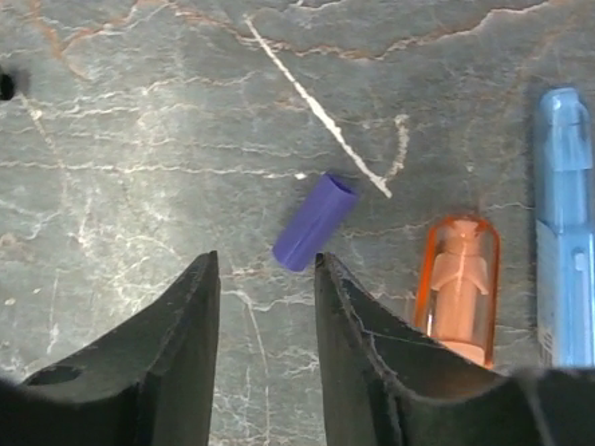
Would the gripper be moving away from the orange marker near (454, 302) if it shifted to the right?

No

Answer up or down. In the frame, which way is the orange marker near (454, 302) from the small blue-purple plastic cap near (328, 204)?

Down

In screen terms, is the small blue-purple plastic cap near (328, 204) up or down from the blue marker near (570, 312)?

Up

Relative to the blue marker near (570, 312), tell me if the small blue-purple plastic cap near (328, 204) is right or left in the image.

Left

